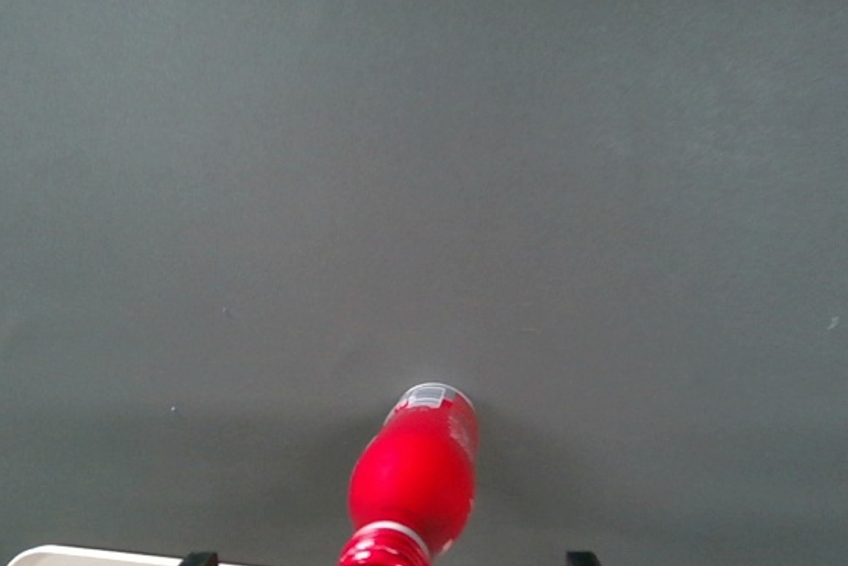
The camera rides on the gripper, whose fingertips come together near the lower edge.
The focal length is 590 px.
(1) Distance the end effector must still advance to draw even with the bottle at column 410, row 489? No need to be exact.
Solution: That'd be 5 cm.
